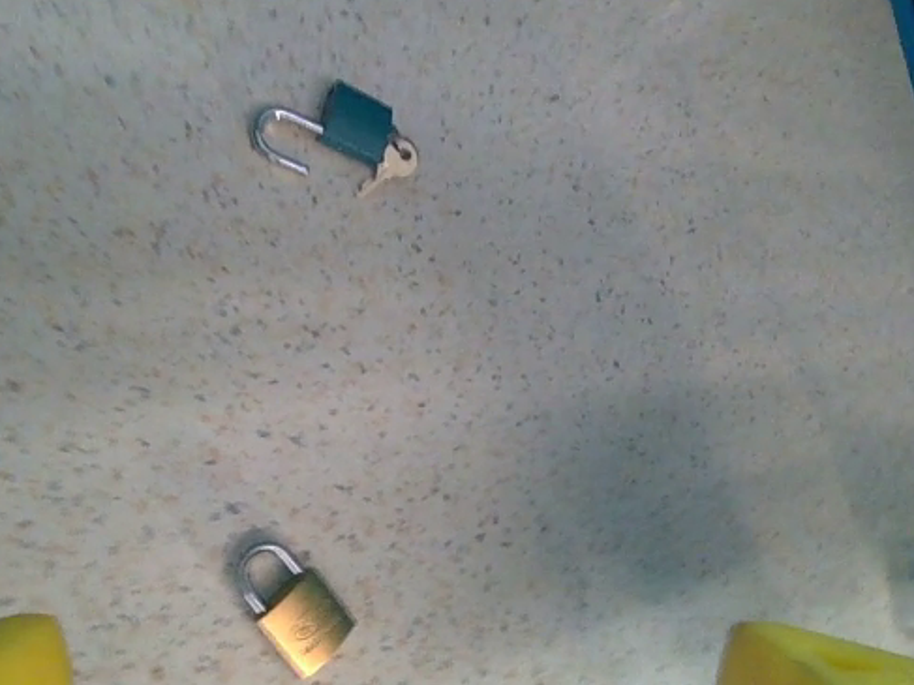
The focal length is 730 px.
Query: Suppose the wrist-camera picture is spun 180 degrees. Of the dark teal padlock near column 348, row 124 or the small brass padlock near column 291, row 610, which ends up closer to the image's top?
Result: the small brass padlock
Query: Suppose the image is mirrored so that its top and bottom trade places. Is the small brass padlock near column 291, row 610 then on the left or right side?
Result: left
